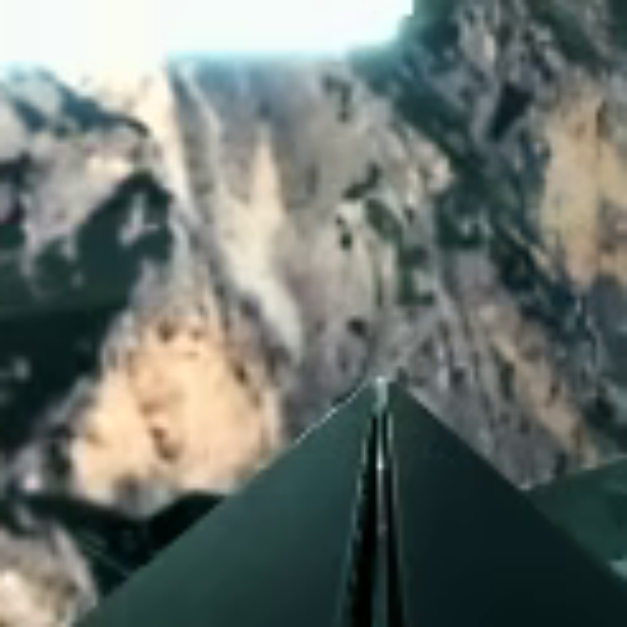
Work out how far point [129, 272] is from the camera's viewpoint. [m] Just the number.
0.462

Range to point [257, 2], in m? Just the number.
0.478

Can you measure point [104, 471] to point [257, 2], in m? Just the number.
0.190

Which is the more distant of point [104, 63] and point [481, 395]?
point [481, 395]

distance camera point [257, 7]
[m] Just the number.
0.478

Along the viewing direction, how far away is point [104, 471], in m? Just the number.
0.461

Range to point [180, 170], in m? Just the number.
0.468

